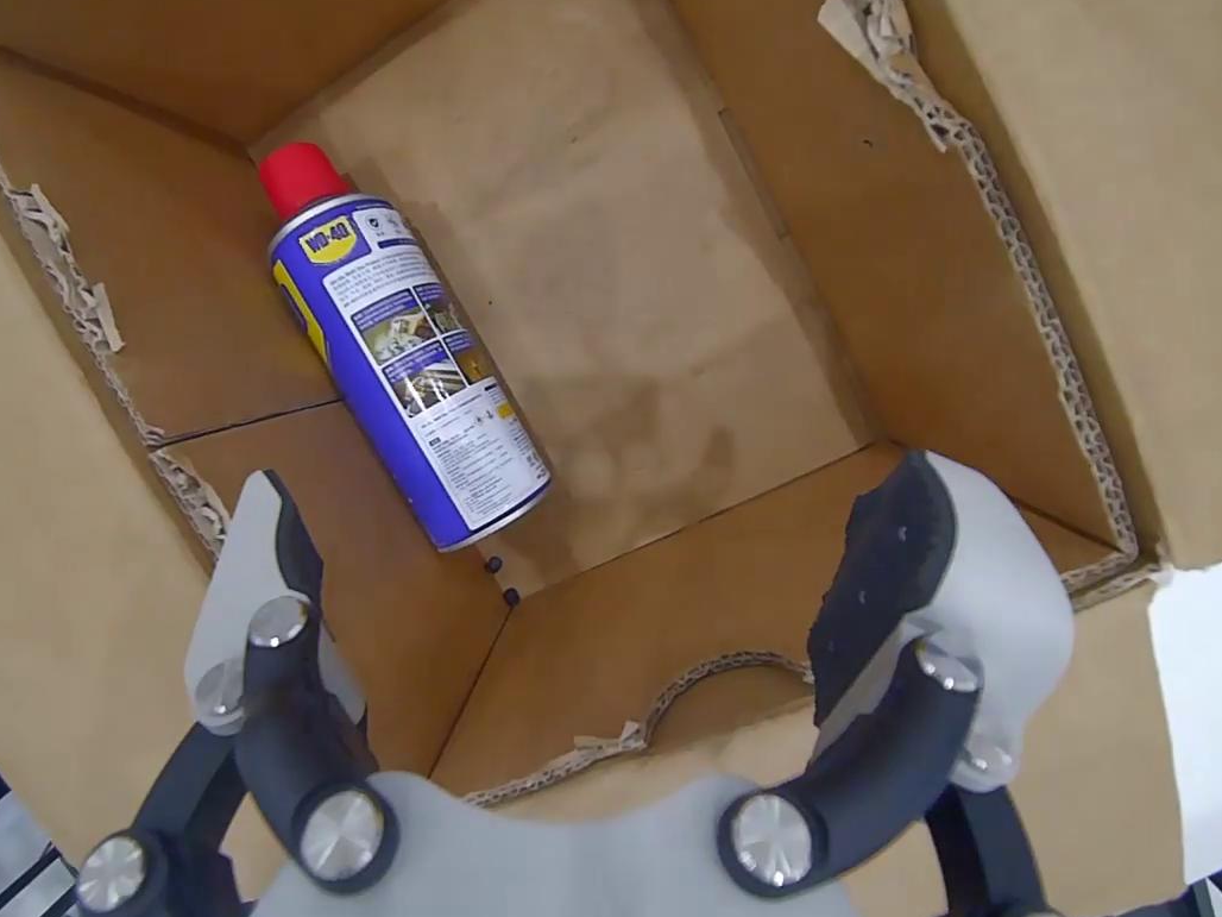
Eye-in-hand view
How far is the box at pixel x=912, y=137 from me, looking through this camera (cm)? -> It's roughly 13.3 cm from the lens.
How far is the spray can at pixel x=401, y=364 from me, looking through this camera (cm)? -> It's roughly 23.9 cm from the lens.
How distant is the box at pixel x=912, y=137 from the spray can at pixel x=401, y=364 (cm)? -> That's roughly 19.5 cm.
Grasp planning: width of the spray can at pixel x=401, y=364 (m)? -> My estimate is 0.063 m.
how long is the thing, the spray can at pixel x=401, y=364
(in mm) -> Approximately 195 mm.
